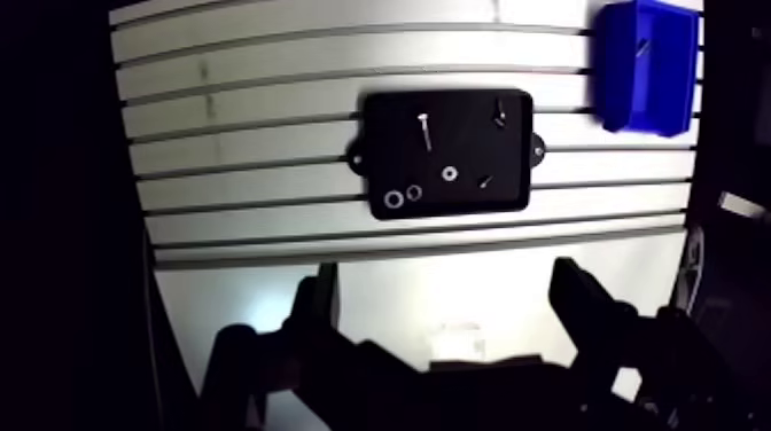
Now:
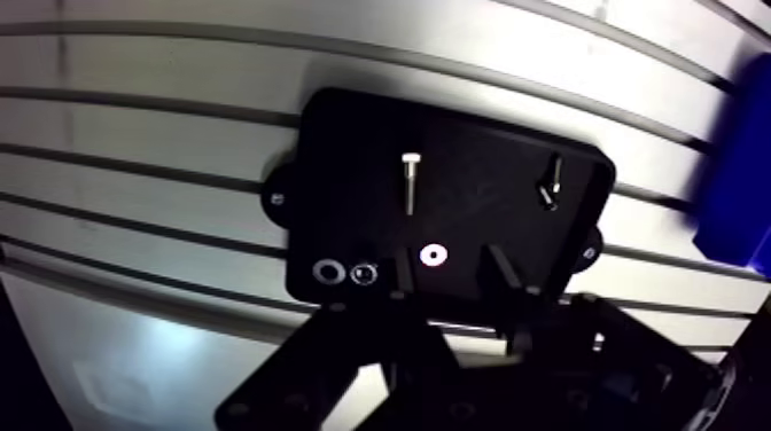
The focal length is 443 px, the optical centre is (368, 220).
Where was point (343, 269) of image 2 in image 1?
[401, 195]
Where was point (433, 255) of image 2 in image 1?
[449, 173]
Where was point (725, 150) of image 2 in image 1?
[602, 69]
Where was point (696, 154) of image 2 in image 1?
[586, 77]
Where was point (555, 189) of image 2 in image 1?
[503, 117]
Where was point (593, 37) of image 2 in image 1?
[498, 32]
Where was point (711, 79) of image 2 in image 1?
[577, 32]
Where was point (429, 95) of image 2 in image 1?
[423, 85]
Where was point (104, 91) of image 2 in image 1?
[241, 121]
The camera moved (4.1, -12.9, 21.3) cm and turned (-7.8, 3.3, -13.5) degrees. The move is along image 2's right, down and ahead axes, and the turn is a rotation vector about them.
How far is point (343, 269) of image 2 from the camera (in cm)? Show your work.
In image 1: (401, 195)
Lens distortion: small
Corrected for the turn = (401, 195) rotated by (7.8, -3.3, 13.5) degrees = (388, 140)
Disparity in y = 140 − 269 = -129 px
Pixels from centre = 140 − 220 = -80 px
Depth = (focal length × move down − pixels from centre × move ahead) ÷ disparity = (443 × (-12.9) − (-80) × 21.3) ÷ (-129) = (-5714.7 − (-1704)) ÷ (-129) = -4010.7 ÷ (-129) = 31.1 cm
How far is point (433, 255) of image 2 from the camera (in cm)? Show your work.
In image 1: (449, 173)
Lens distortion: small
Corrected for the turn = (449, 173) rotated by (7.8, -3.3, 13.5) degrees = (440, 130)
Disparity in y = 130 − 255 = -125 px
Pixels from centre = 130 − 220 = -90 px
Depth = (focal length × move down − pixels from centre × move ahead) ÷ disparity = (443 × (-12.9) − (-90) × 21.3) ÷ (-125) = (-5714.7 − (-1917)) ÷ (-125) = -3797.7 ÷ (-125) = 30.4 cm
